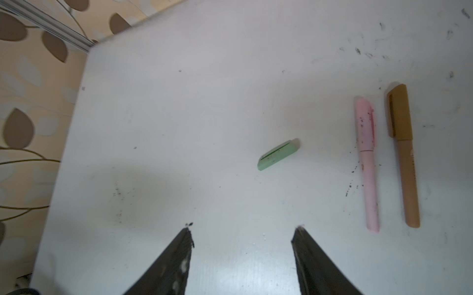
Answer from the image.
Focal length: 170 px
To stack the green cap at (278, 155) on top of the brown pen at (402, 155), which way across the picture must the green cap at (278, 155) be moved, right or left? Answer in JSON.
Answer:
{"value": "right"}
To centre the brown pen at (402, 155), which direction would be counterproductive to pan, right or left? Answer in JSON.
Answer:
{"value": "left"}
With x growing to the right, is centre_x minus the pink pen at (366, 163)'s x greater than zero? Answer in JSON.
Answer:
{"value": "no"}
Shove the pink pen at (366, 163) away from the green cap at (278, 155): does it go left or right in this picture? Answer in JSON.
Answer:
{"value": "right"}
